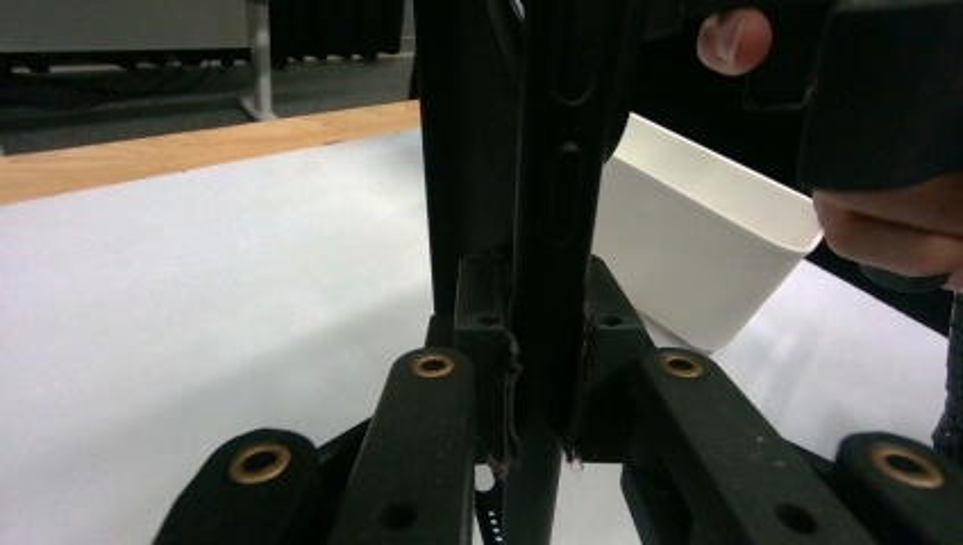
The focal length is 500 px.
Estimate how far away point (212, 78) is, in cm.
195.0
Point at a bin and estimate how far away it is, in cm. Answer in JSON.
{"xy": [691, 253], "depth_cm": 30.1}
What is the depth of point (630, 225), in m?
0.32
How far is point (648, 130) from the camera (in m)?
0.38
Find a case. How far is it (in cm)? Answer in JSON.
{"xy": [546, 171], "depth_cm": 6.6}
